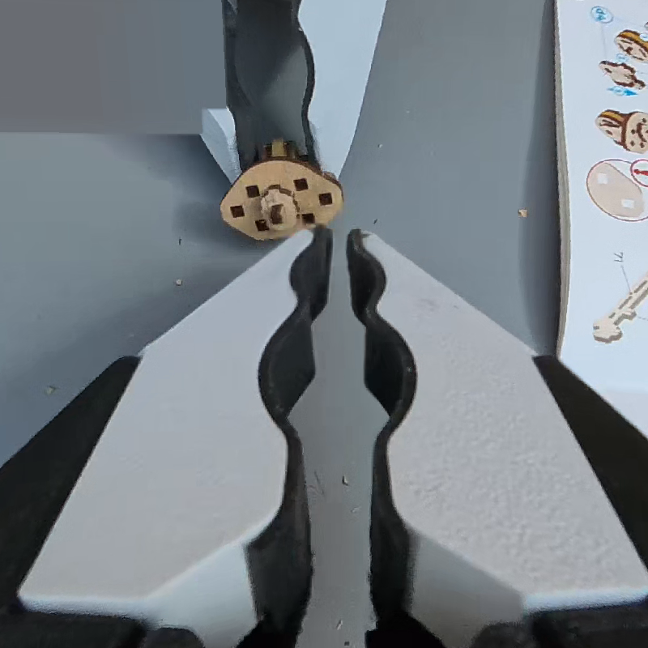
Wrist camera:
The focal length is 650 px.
Estimate how far from the lens the assembly at (282, 202) is. Around 16.6 centimeters.
Report the point-to-point distance between the point at (144, 182) and the assembly at (282, 202). Around 5.1 centimeters.
From the camera, how far is the point at (607, 579)? Around 6.6 centimeters.
is the point at (144, 182) further away than 24 centimeters from cam
(yes/no) No.
